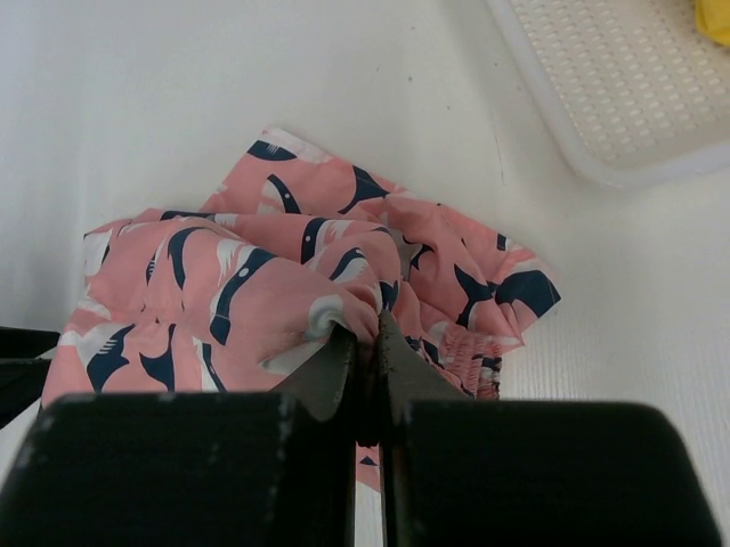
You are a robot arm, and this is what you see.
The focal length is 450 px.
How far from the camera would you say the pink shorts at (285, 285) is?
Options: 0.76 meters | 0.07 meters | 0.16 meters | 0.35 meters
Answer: 0.16 meters
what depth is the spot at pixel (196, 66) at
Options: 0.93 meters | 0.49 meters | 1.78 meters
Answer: 0.49 meters
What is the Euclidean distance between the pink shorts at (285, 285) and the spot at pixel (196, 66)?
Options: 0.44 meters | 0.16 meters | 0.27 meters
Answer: 0.44 meters
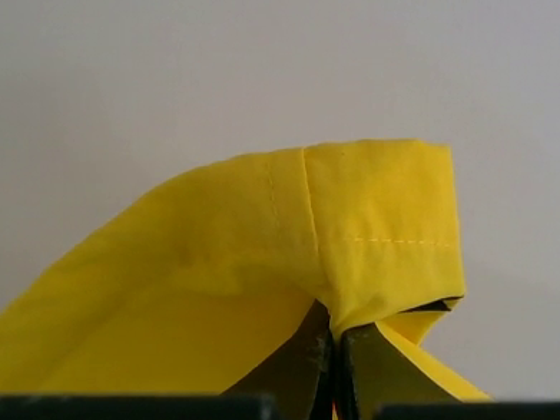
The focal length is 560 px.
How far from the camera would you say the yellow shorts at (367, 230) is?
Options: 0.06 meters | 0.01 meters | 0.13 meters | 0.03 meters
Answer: 0.13 meters
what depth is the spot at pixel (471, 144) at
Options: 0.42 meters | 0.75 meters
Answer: 0.42 meters
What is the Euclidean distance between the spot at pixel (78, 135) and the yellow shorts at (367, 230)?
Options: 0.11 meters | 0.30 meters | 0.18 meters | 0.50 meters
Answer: 0.30 meters
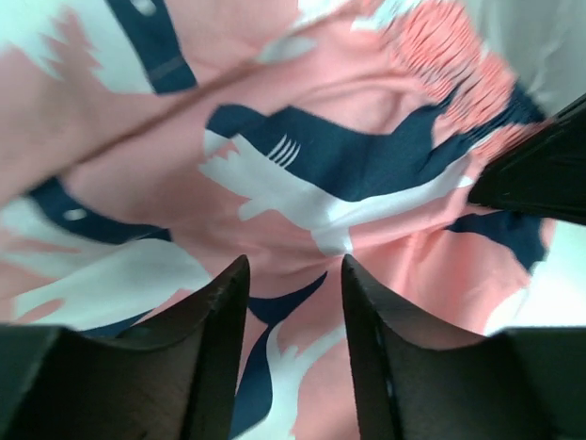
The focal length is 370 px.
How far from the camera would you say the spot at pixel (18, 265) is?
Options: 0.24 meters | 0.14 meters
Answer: 0.14 meters
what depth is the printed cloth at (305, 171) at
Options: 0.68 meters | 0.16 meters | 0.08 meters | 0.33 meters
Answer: 0.16 meters
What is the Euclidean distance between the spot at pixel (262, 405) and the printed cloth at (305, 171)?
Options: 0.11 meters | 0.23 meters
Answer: 0.11 meters
